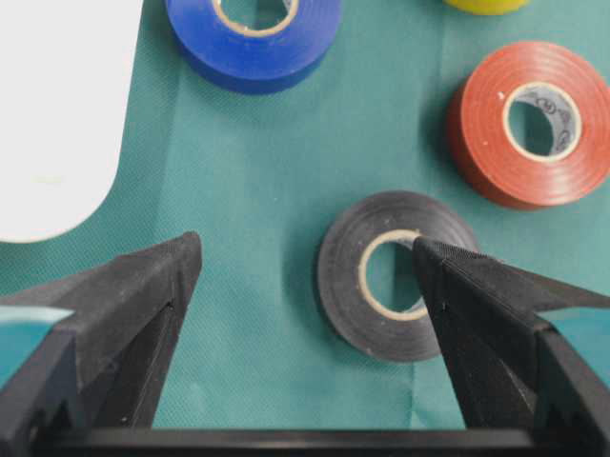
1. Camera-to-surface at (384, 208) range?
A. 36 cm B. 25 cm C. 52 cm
B
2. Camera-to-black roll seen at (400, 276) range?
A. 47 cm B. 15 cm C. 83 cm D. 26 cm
D
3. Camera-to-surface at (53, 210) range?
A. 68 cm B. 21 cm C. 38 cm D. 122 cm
B
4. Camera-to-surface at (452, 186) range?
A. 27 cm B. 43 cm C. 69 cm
A
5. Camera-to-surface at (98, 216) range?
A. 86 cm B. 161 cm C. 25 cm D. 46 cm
C
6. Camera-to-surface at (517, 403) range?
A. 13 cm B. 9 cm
A
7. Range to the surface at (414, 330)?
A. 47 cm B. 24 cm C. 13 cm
B
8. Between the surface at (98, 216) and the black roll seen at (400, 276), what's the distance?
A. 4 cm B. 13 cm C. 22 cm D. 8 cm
B
